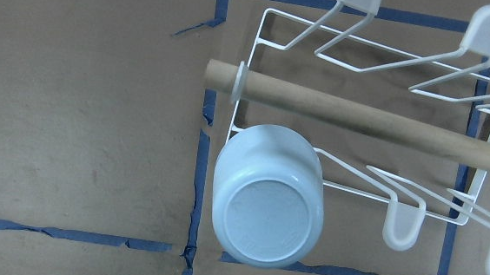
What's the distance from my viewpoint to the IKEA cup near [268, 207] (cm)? 20.1
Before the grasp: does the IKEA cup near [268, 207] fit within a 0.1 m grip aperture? Yes
